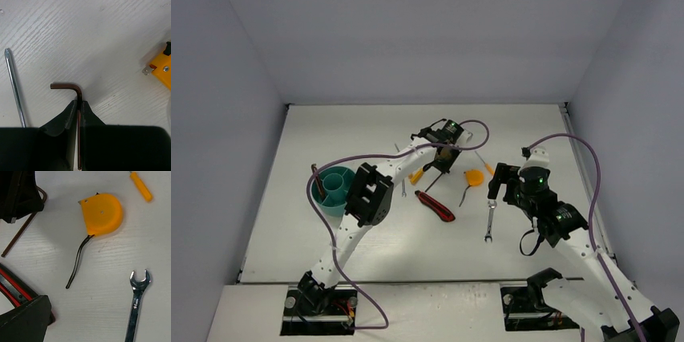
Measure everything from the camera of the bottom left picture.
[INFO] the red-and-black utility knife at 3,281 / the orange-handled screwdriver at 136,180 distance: 24.9cm
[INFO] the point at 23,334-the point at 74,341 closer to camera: the point at 23,334
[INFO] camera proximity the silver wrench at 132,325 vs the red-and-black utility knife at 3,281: the silver wrench
